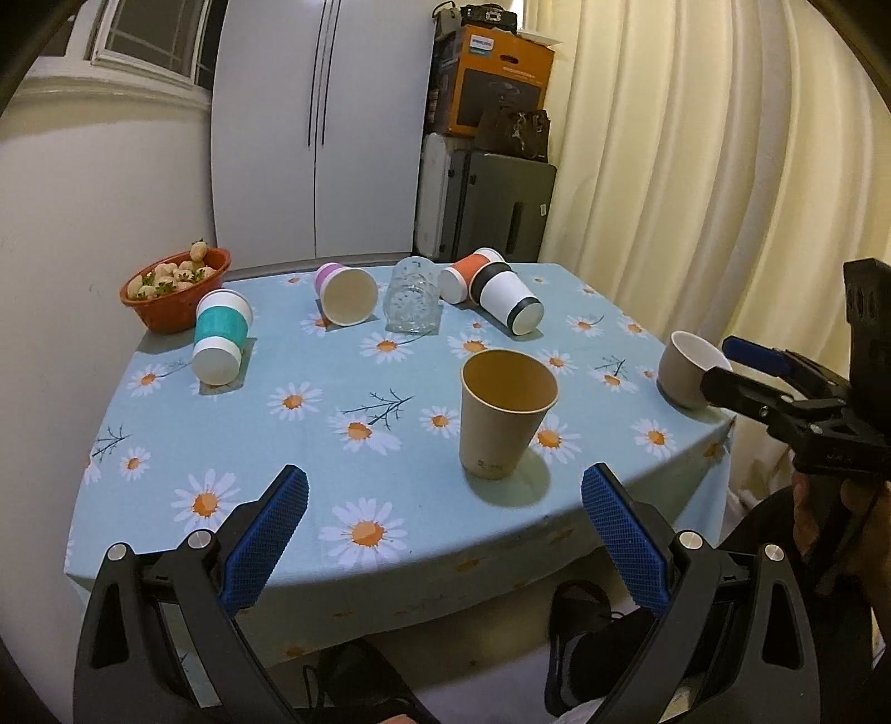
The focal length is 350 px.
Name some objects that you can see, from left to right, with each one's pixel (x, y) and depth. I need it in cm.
- white and teal cup: [224, 318]; 30.6 cm
- white and orange cup: [347, 296]; 40.6 cm
- clear glass cup: [411, 305]; 41.0 cm
- white and orange cup: [454, 280]; 47.2 cm
- white and orange cup: [495, 287]; 44.6 cm
- dark gray suitcase: [502, 203]; 119.3 cm
- brown paper cup: [507, 395]; 27.5 cm
- black shoe: [578, 607]; 48.0 cm
- white cup: [684, 362]; 33.9 cm

